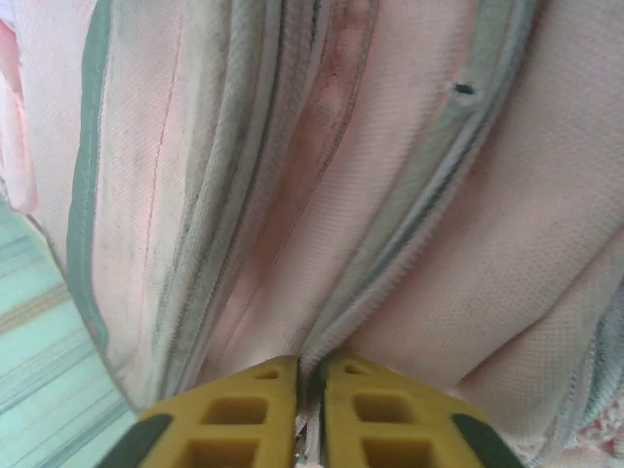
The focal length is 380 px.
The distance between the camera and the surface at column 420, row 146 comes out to 6.8cm.
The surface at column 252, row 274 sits 10.3cm from the camera.
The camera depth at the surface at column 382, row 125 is 7.1cm.
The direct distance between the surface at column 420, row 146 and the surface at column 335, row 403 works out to 4.8cm.
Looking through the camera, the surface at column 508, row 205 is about 7.0cm away.
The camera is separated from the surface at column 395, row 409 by 7.3cm.
